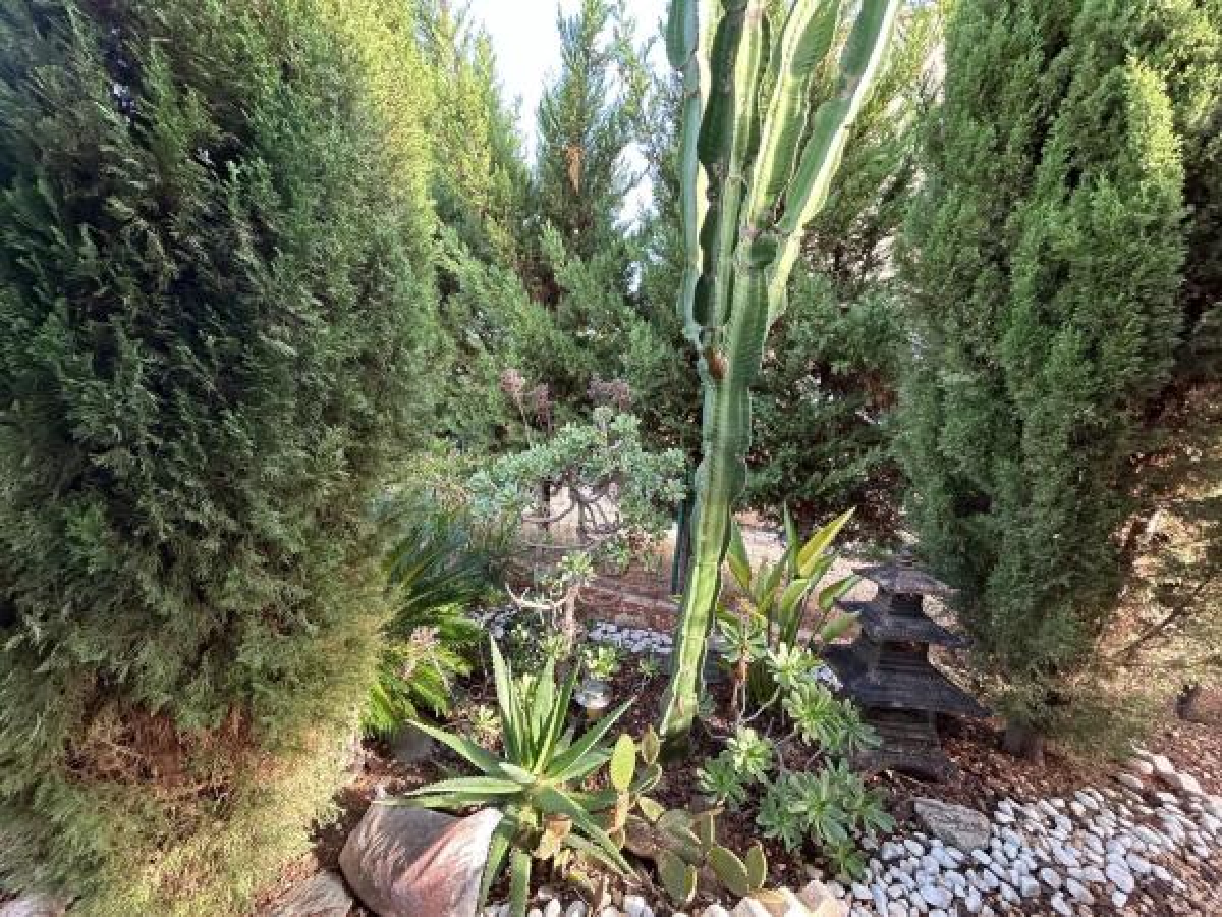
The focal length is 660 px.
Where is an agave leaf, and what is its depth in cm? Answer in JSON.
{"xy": [508, 706], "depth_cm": 192.1}
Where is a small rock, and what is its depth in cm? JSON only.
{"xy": [954, 824], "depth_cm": 197.0}
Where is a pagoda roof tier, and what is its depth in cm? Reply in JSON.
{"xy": [901, 687], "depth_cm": 212.9}
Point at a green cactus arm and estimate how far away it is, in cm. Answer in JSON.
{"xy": [717, 496], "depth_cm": 189.0}
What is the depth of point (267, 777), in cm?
175.3
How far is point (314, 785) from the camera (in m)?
1.841
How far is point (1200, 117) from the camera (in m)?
1.933
